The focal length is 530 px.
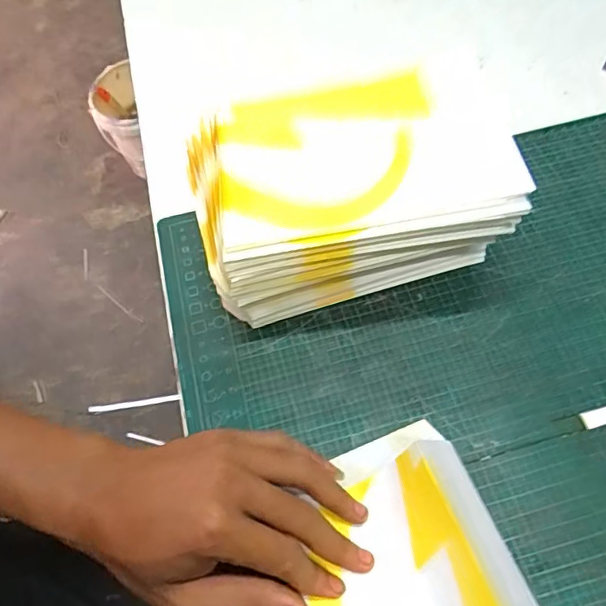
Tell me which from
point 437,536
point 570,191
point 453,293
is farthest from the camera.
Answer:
point 570,191

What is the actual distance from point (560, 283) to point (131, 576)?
33.2 centimetres

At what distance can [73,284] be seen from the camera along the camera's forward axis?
4.176 ft

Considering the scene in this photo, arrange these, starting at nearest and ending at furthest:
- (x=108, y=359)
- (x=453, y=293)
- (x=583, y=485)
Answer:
(x=583, y=485) → (x=453, y=293) → (x=108, y=359)

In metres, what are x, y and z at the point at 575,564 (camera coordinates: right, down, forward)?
(0.150, 0.144, 0.292)

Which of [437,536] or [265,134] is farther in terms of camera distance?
[265,134]

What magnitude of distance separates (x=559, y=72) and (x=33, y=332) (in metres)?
1.17

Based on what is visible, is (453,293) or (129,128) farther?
(129,128)

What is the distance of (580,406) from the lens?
1.110ft

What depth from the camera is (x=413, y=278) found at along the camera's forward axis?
0.39 metres

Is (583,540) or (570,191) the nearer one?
(583,540)

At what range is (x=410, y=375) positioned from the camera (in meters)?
0.35

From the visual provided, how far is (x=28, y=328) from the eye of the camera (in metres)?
1.24

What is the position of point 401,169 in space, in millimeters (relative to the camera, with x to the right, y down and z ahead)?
(57, -78, 310)

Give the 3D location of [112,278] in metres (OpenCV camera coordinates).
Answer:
(-0.453, -0.057, 1.262)

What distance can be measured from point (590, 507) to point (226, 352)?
243 mm

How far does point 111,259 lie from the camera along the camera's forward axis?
1.29 metres

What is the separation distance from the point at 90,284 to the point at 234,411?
40.84 inches

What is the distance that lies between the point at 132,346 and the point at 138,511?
37.26 inches

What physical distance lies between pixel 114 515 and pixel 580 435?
27.7 cm

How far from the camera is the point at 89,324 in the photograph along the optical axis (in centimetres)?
121.1

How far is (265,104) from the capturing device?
363 mm

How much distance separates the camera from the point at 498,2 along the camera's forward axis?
533 millimetres
